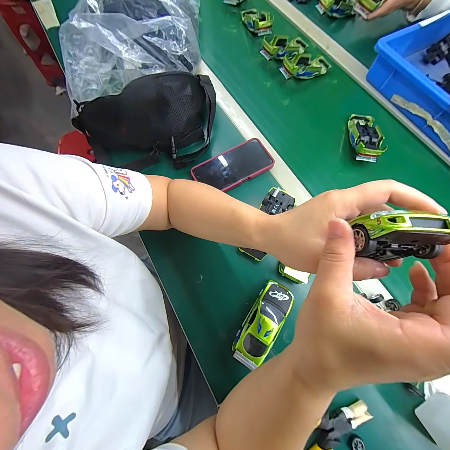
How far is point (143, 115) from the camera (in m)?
0.376
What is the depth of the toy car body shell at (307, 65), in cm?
50.5
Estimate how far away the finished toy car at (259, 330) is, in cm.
31.7
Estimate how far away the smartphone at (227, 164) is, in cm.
41.9
